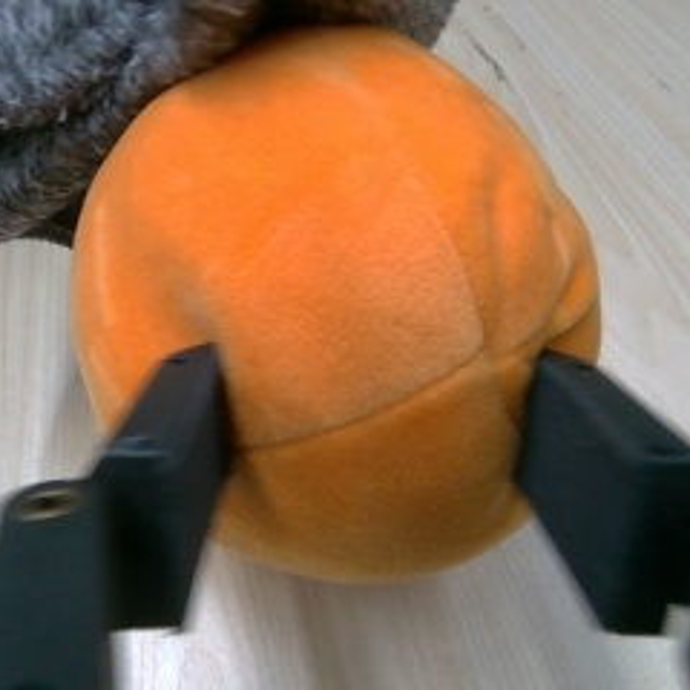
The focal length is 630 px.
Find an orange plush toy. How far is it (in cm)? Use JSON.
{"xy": [329, 225], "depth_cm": 8.7}
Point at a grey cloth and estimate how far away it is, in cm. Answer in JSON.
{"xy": [33, 79], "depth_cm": 13.2}
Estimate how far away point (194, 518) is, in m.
0.075
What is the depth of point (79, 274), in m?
0.113
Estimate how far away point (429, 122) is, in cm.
9.3
